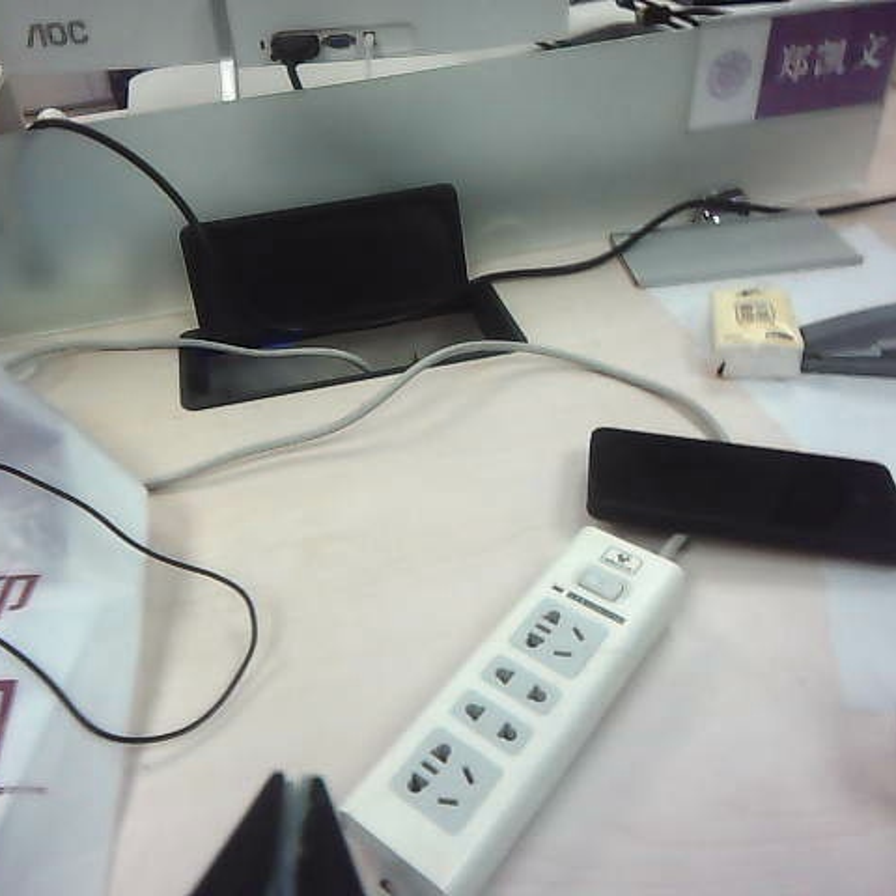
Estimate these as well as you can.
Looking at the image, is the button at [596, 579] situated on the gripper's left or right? right
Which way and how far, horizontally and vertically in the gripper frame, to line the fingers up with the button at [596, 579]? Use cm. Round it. 11 cm to the right, 18 cm down
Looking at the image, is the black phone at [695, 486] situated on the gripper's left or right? right
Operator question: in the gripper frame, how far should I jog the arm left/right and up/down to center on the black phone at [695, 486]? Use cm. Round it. 18 cm to the right, 17 cm down
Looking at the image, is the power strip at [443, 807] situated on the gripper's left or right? right
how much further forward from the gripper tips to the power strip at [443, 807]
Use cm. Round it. ~16 cm
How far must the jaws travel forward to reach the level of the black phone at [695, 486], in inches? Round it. ~14 in
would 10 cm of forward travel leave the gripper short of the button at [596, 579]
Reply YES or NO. YES
